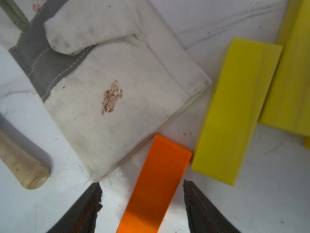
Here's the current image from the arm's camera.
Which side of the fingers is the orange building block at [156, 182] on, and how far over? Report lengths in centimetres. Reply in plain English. The off-center distance of the orange building block at [156, 182] from the gripper centerline is 1.1 cm right.
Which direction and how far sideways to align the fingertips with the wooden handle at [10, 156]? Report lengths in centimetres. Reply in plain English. Laterally, the wooden handle at [10, 156] lies away from the gripper tips by 13.6 cm left.
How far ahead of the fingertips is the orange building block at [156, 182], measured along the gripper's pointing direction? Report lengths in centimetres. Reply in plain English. Only counting the approach direction, the orange building block at [156, 182] is forward of the fingertip plane by 0.8 cm.
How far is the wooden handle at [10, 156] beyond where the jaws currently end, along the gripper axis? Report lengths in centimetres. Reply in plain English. Along where the gripper points, the separation between its tips and the wooden handle at [10, 156] is 4.0 cm.
